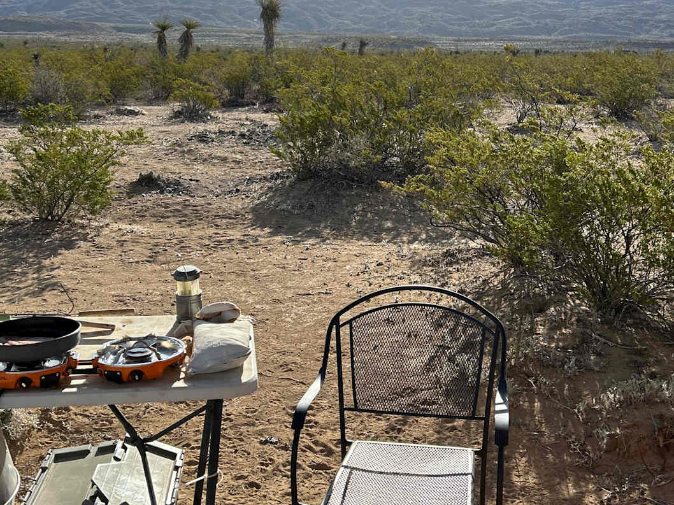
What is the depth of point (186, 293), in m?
2.682
